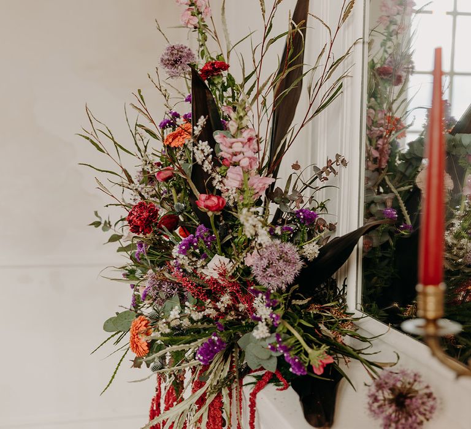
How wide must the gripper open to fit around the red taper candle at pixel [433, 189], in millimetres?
18mm
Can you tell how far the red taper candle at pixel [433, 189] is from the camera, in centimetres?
67.9cm
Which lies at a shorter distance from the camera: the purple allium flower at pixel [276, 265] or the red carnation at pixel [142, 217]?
The purple allium flower
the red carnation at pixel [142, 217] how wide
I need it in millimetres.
64mm
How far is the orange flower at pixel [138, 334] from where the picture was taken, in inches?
44.2in
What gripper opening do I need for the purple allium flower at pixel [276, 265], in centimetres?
7.6cm
